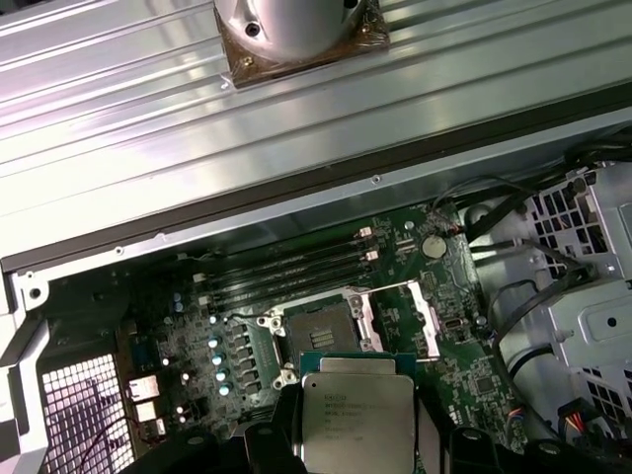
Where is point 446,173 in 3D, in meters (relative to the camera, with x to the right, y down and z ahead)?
(0.070, -0.037, 0.204)

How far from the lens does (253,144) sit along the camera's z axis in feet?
1.243

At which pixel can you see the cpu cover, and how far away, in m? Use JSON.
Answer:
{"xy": [407, 318], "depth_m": 0.335}

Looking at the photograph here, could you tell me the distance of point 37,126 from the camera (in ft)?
1.293

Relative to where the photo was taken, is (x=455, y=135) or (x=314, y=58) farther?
(x=314, y=58)

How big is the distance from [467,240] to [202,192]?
250 millimetres

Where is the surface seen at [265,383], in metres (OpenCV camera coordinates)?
(-0.042, 0.120, 0.337)

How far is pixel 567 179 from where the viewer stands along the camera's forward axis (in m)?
0.287

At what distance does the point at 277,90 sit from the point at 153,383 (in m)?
0.289

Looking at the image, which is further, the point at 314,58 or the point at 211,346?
the point at 314,58

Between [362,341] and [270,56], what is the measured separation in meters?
0.277

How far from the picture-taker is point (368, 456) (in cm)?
14.1

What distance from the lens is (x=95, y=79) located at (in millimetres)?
397

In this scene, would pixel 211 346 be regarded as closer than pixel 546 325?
No

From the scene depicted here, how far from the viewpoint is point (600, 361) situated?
0.246 meters

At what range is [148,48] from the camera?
397 millimetres

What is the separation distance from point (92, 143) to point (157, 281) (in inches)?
6.42

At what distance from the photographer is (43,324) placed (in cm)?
21.7
